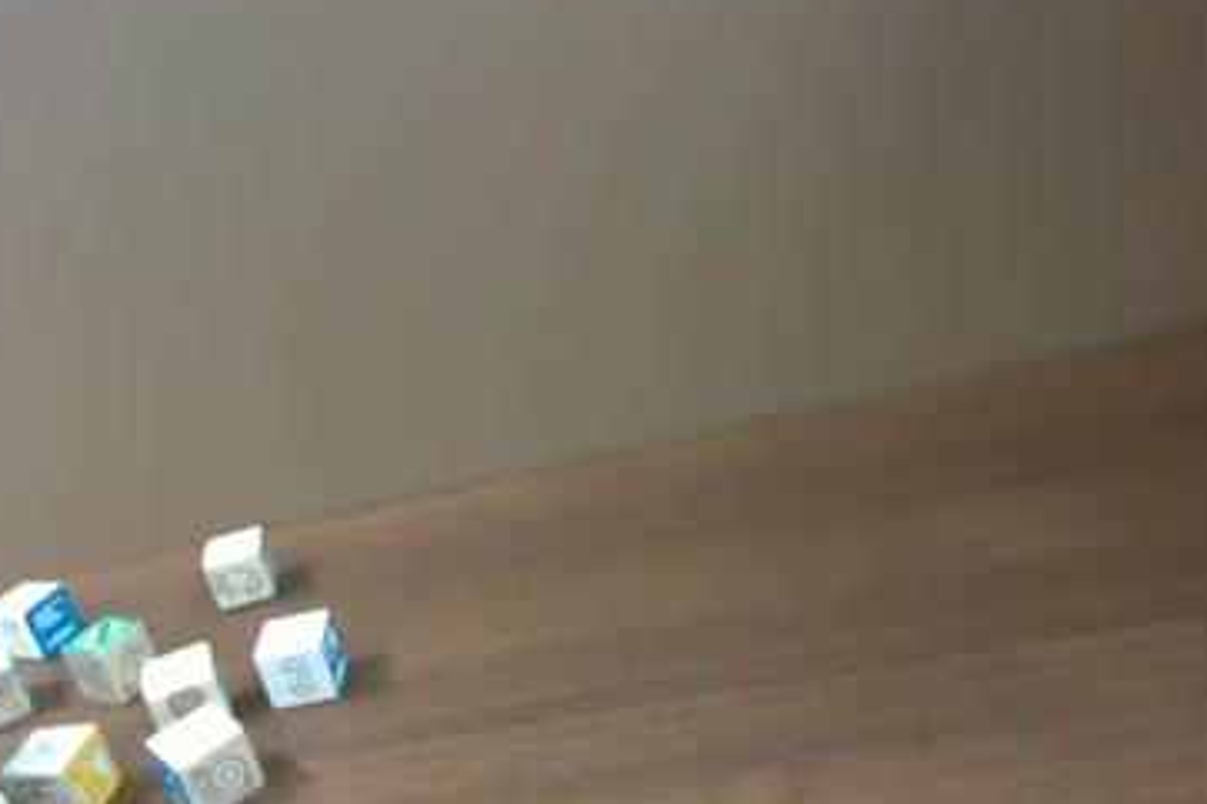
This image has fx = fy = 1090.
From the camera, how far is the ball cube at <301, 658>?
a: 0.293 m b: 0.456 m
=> b: 0.456 m
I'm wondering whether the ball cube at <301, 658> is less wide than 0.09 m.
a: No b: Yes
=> b: Yes
